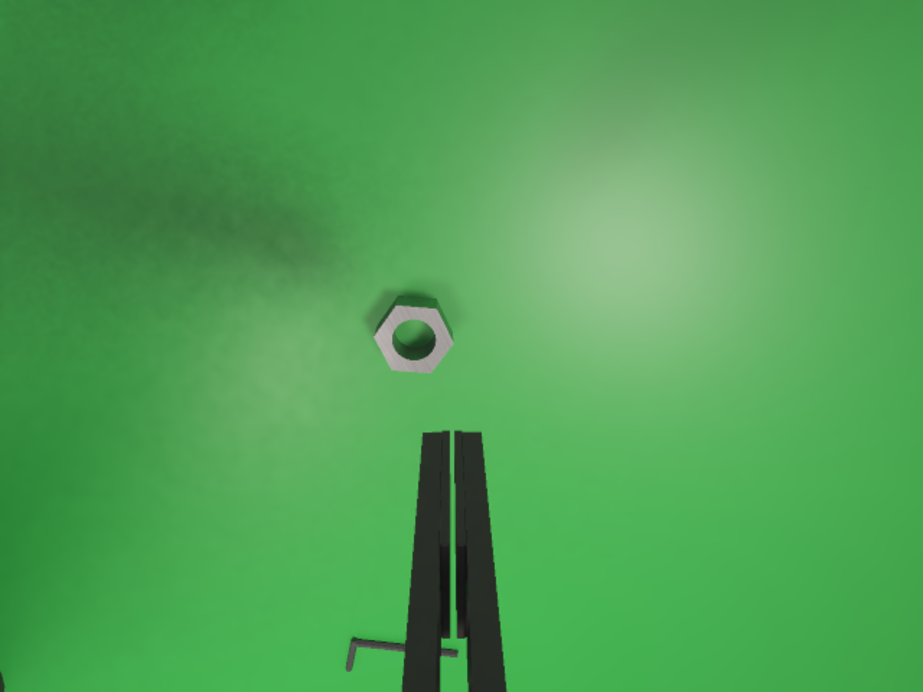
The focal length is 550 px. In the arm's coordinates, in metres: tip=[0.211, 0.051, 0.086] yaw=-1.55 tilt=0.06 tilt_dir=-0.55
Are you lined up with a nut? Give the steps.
Nut: at (408, 353)
Where the gripper would land: (442, 309)
Offset right in the image ≈ -0.012 m
Offset up in the image ≈ -0.015 m
Image right, in the arm's axes = (cos(yaw), sin(yaw)) = (cos(-1.55), sin(-1.55)) = (0.021, -1.000)
Image up, in the arm's axes = (-sin(yaw), cos(yaw)) = (1.000, 0.021)
Move = offset right · image right + offset up · image up = -0.012 · (0.021, -1.000) + (-0.015) · (1.000, 0.021) = (-0.015, 0.012) m
New position = tip + move = (0.211, 0.051) + (-0.015, 0.012) = (0.196, 0.063) m
Length of the move = √((-0.015)² + 0.012²) = 0.019 m
Lined up (within 0.02 m)? 0.019 < 0.02, so yes
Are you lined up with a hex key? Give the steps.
Hex key: at (384, 646)
Where the gripper would land: (442, 309)
Offset right in the image ≈ -0.031 m
Offset up in the image ≈ -0.172 m
Image right, in the arm's axes = (cos(yaw), sin(yaw)) = (cos(-1.55), sin(-1.55)) = (0.021, -1.000)
Image up, in the arm's axes = (-sin(yaw), cos(yaw)) = (1.000, 0.021)
Move = offset right · image right + offset up · image up = -0.031 · (0.021, -1.000) + (-0.172) · (1.000, 0.021) = (-0.173, 0.027) m
New position = tip + move = (0.211, 0.051) + (-0.173, 0.027) = (0.038, 0.078) m
Length of the move = √((-0.173)² + 0.027²) = 0.175 m
Lined up (within 0.02 m)? 0.175 ≥ 0.02, so no
